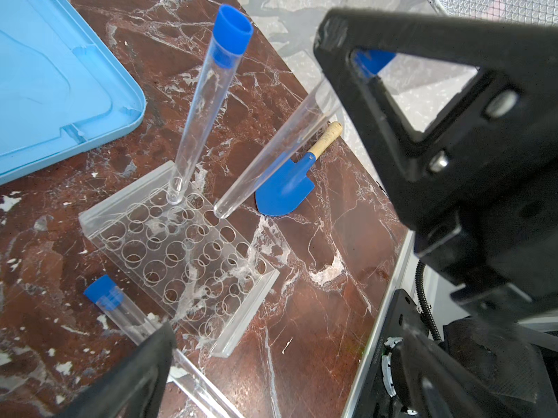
The black metal plate at (374, 383) is at a depth of 0.25 m.
The spot at (547, 152) appears at a camera distance of 0.06 m.
Looking at the spot at (30, 269) and the spot at (309, 13), the camera sits closer to the spot at (30, 269).
Judging by eye, the spot at (323, 198) is 0.34 m from the camera.
The straight-line distance between the spot at (334, 392) and the spot at (309, 13) is 0.55 m.
